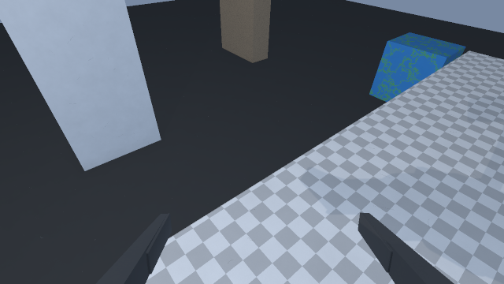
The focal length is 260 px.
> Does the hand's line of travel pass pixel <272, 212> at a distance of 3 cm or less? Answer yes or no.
no
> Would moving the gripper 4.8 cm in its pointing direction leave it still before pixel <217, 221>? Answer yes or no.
yes
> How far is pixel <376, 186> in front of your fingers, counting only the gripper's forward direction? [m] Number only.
0.151
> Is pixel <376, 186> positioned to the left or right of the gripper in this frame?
right
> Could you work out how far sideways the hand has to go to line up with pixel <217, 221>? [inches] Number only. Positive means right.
-1.6
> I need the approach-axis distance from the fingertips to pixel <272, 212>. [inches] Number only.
4.6
